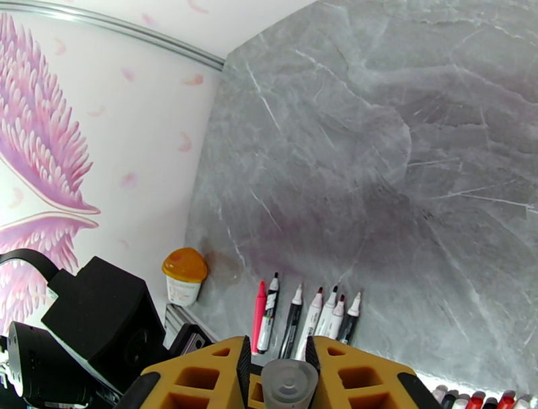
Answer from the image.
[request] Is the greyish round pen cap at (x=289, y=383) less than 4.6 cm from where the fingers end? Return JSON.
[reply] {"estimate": true}
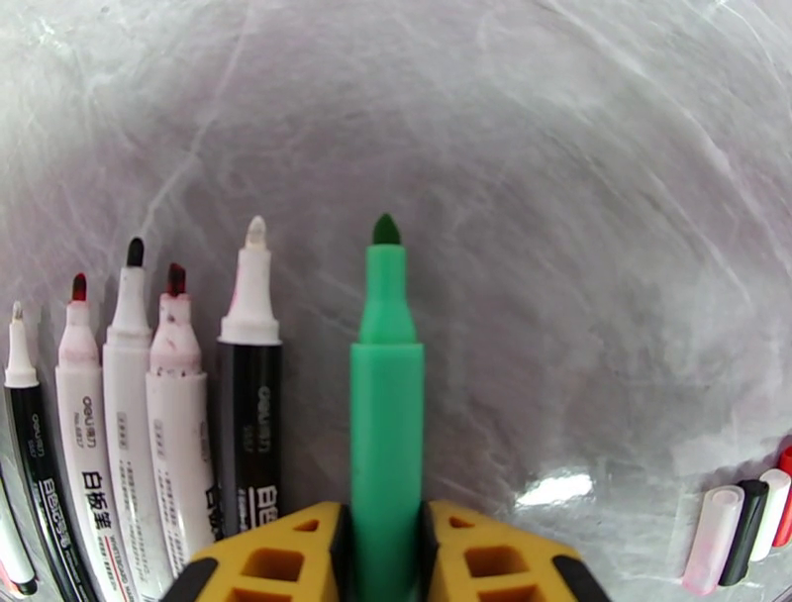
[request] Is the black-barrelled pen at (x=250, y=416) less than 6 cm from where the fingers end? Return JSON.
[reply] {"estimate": true}
